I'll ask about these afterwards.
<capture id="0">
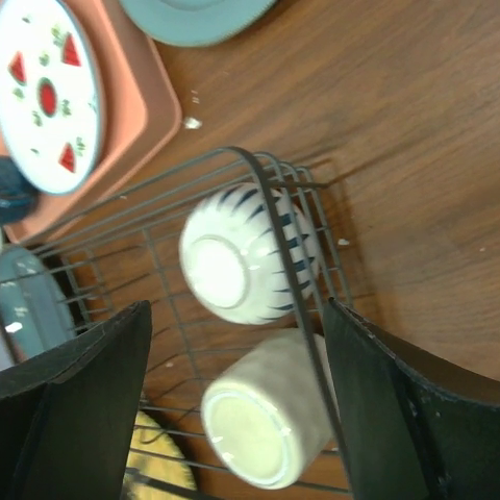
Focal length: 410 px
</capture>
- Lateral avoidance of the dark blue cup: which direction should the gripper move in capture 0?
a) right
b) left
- a
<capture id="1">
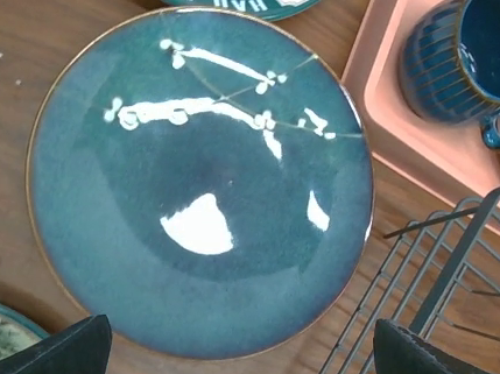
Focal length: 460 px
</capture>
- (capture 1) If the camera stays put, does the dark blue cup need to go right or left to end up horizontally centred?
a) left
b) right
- a
